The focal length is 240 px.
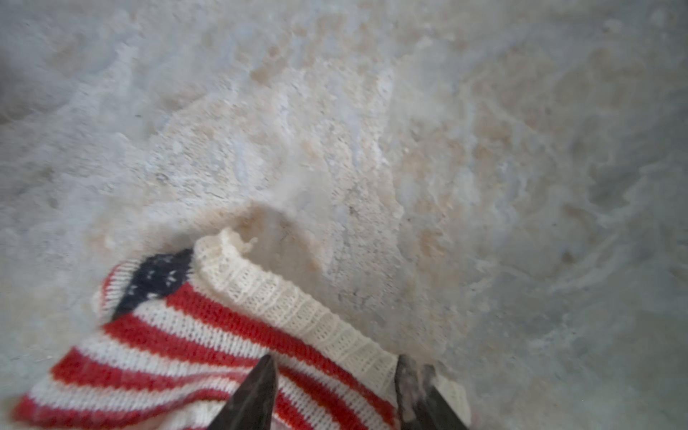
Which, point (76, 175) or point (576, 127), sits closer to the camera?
point (576, 127)

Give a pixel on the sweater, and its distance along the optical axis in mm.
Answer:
(178, 335), 94 mm

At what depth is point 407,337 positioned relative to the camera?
0.350ft

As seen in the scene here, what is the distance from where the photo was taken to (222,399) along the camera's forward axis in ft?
0.35

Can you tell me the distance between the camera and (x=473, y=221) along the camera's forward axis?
101 millimetres

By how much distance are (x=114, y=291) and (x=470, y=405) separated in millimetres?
159

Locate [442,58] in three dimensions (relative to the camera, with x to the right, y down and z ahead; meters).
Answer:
(0.045, -0.065, 0.098)

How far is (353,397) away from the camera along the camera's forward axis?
9.9 centimetres

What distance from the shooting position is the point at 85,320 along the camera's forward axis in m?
0.12

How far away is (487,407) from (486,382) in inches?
0.41

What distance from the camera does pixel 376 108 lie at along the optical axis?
10.2 cm

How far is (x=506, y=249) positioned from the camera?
10.0cm

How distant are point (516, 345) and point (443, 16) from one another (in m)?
0.13

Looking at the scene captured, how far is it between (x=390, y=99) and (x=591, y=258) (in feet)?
0.33

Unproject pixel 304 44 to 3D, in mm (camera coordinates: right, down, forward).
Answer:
(-11, -74, 103)

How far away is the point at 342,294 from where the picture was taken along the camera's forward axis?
0.354ft
